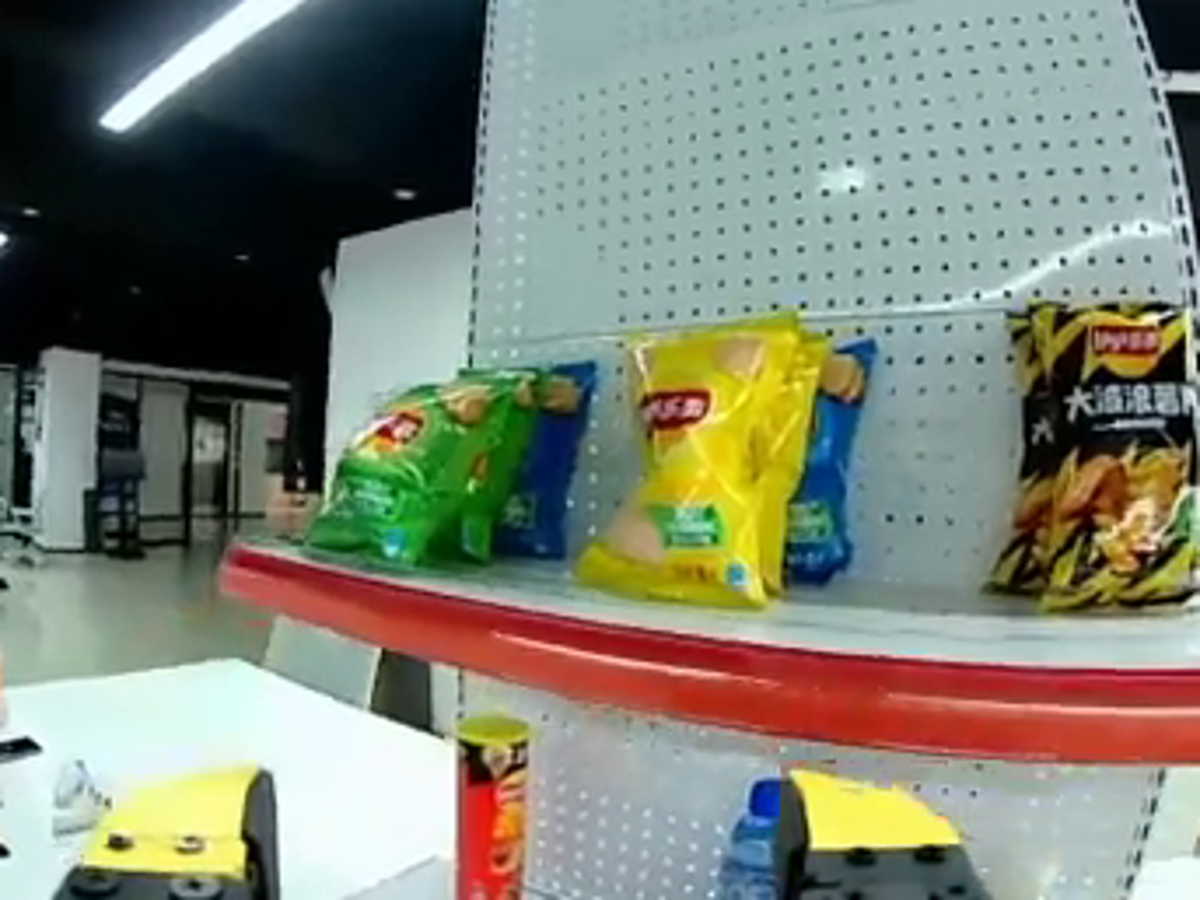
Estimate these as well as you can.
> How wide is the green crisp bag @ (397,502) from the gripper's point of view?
roughly 3.8 in
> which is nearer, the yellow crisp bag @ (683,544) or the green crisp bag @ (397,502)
the yellow crisp bag
